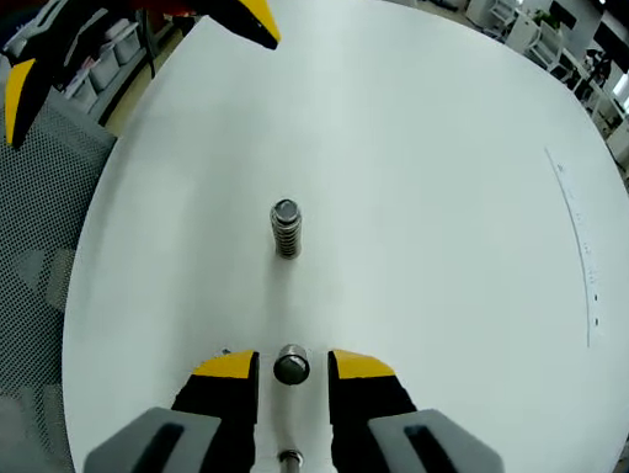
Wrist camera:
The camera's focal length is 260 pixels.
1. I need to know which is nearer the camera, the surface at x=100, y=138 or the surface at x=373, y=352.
The surface at x=373, y=352
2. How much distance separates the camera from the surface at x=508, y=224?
Approximately 20.6 cm
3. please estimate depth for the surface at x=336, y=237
Approximately 18.7 cm
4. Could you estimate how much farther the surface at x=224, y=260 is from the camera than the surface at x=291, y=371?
Approximately 7.5 cm
